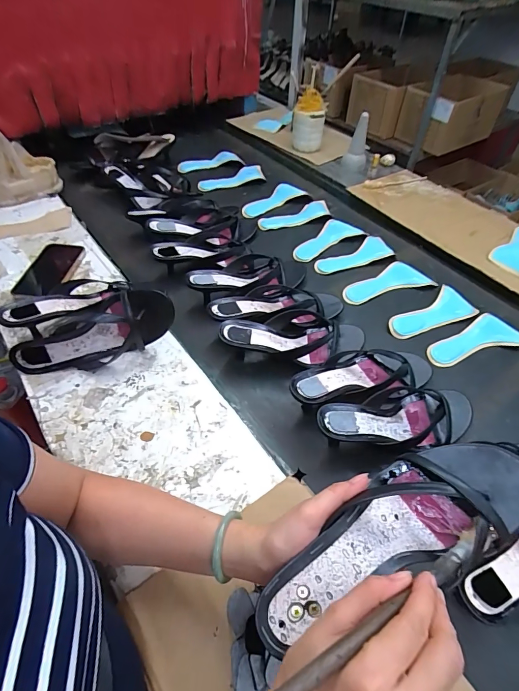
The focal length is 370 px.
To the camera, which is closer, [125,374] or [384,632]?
[384,632]

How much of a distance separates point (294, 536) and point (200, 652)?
0.186 meters

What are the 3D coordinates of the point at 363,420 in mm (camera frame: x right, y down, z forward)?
(143, 103, 499)

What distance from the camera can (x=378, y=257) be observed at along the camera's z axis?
2.720 ft

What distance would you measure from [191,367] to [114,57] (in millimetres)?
827

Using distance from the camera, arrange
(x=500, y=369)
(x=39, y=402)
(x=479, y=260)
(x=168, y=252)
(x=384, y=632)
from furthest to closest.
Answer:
(x=479, y=260)
(x=168, y=252)
(x=500, y=369)
(x=39, y=402)
(x=384, y=632)

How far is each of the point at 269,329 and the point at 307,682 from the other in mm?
470

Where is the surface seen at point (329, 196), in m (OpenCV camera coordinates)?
(0.197, -0.419, 1.054)

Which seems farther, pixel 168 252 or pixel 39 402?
pixel 168 252

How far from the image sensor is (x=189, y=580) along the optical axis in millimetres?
381

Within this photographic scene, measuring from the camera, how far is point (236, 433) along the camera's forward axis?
0.502m

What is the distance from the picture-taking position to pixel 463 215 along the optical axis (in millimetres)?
947

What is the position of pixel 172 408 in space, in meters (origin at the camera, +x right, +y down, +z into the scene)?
(-0.127, 0.093, 0.532)

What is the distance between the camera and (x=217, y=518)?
331mm

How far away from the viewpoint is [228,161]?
1.141 metres

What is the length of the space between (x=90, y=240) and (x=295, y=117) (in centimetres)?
71.2

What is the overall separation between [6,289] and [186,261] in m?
0.346

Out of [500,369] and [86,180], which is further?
[86,180]

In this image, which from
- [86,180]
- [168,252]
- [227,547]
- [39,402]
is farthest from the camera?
[86,180]

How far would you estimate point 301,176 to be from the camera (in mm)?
1119

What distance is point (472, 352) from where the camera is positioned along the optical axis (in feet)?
2.159

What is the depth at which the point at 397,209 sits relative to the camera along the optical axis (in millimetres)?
973

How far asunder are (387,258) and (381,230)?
0.148 m
